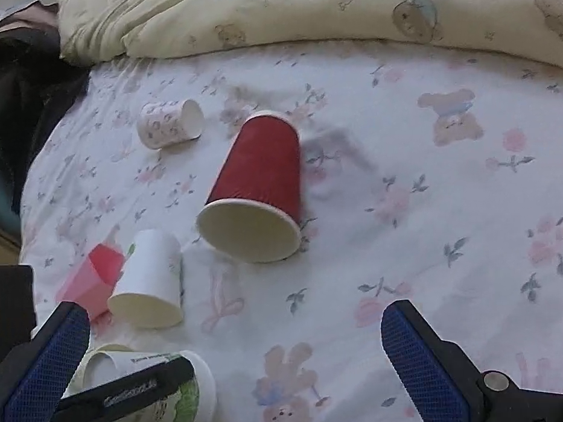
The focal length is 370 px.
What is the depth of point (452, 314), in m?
0.20
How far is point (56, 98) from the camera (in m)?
1.01
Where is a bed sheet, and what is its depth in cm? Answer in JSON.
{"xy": [519, 198], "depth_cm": 20.5}
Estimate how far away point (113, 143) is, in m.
0.61
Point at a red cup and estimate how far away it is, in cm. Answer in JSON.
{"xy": [248, 217], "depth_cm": 28.4}
